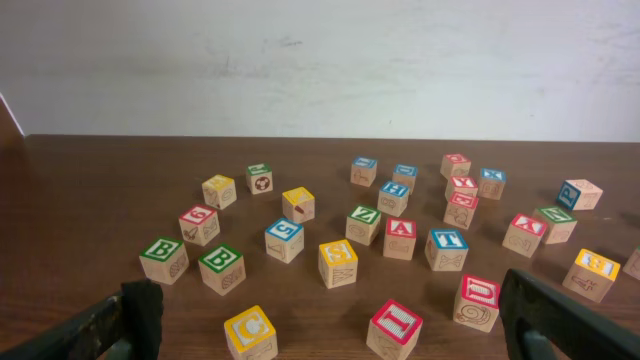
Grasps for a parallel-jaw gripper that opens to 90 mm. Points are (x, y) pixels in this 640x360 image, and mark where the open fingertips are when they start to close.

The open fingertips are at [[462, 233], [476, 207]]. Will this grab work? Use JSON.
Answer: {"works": true}

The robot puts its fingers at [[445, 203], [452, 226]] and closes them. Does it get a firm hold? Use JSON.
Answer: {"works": true}

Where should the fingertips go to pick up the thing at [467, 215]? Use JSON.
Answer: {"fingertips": [[438, 209], [481, 223]]}

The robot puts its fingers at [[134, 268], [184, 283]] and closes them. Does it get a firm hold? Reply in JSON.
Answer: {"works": true}

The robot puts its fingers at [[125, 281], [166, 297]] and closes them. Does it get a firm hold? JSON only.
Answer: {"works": false, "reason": "slips"}

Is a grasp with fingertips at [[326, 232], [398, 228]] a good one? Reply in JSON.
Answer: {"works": false, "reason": "blocked"}

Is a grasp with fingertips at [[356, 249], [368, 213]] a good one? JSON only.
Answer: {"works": true}

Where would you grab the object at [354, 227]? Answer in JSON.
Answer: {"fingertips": [[358, 248], [384, 220]]}

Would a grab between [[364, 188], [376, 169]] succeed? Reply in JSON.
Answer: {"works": true}

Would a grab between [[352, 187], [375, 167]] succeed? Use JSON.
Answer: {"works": true}

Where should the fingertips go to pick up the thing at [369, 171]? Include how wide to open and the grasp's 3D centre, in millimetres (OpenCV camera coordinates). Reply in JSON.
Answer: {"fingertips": [[347, 180], [381, 176]], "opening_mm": 53, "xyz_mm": [64, -4, 478]}

